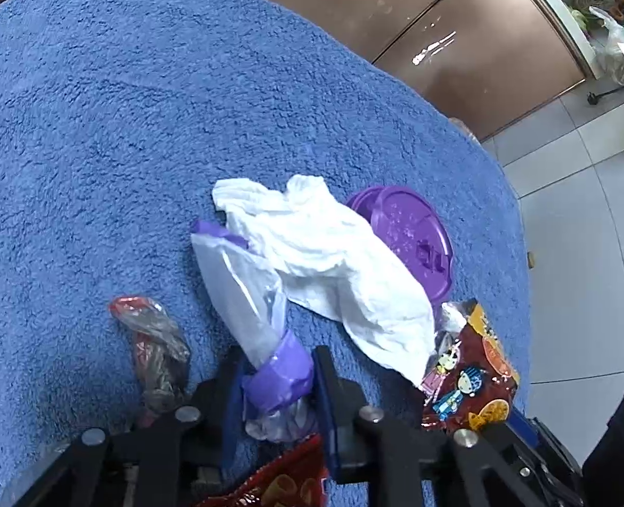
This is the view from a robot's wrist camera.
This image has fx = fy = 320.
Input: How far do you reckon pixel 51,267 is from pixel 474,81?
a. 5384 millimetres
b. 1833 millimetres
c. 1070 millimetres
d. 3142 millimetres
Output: c. 1070 millimetres
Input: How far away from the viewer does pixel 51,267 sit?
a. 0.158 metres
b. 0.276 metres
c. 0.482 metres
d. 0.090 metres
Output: d. 0.090 metres
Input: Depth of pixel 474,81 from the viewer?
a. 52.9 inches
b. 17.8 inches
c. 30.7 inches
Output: c. 30.7 inches
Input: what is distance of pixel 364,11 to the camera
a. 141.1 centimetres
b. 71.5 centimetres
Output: b. 71.5 centimetres
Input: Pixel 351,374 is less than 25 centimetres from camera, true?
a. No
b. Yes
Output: b. Yes
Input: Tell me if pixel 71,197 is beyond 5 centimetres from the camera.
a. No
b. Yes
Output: b. Yes
